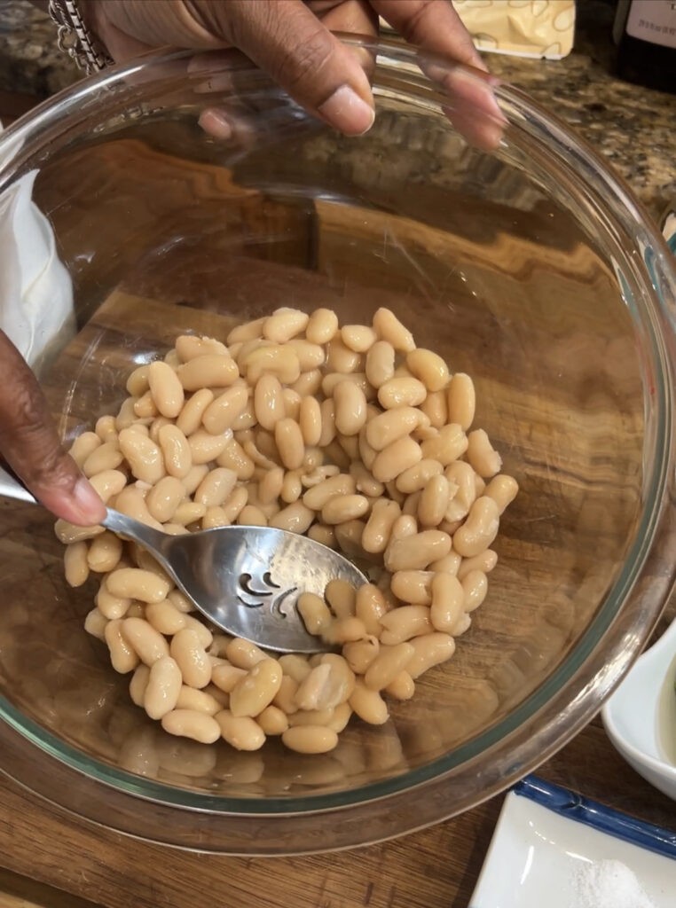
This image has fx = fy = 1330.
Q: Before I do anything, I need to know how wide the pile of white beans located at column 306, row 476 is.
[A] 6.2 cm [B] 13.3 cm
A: B
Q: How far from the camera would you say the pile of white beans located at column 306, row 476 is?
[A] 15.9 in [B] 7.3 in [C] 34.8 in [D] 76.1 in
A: A
